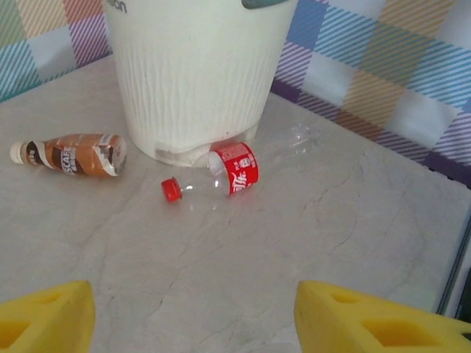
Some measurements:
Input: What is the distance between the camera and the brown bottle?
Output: 18.6 in
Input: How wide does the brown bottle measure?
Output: 2.1 in
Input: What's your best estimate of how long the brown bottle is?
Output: 6.7 in
